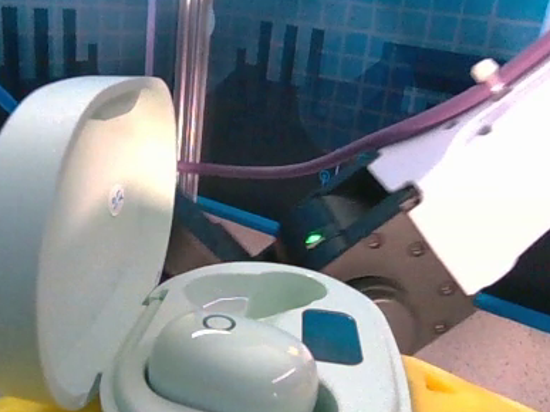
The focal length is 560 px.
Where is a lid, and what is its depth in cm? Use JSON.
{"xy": [76, 188], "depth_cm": 7.2}
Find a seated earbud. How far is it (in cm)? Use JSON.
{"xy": [238, 368], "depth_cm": 6.2}
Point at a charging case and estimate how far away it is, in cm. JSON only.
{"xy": [67, 306], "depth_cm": 6.8}
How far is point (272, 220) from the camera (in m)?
0.901
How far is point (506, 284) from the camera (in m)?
0.718
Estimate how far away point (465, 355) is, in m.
0.581
